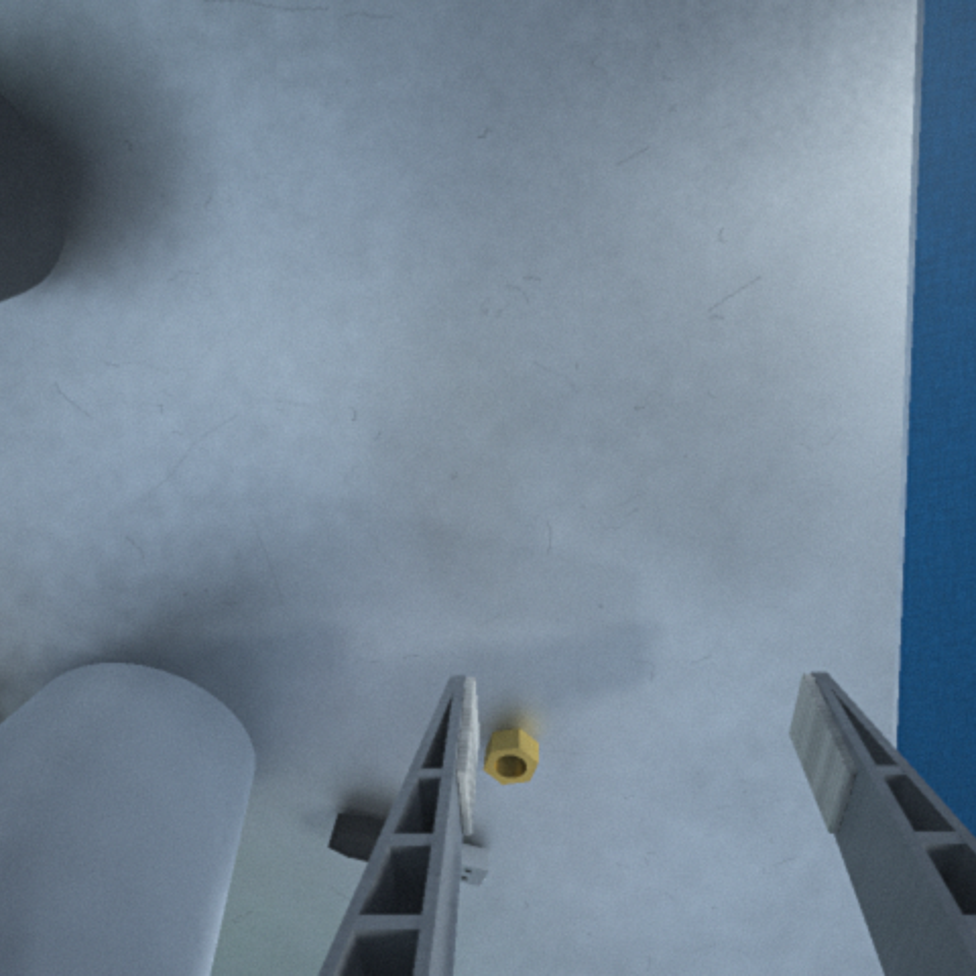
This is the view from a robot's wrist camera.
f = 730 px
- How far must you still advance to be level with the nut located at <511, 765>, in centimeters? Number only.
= 2.3
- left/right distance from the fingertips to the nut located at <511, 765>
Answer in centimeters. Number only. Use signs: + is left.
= 2.6
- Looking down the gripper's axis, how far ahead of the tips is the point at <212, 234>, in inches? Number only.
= 1.2
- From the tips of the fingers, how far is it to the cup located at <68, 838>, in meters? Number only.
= 0.113
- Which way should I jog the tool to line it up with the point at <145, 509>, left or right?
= left
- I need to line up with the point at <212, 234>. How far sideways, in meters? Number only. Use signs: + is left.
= 0.081
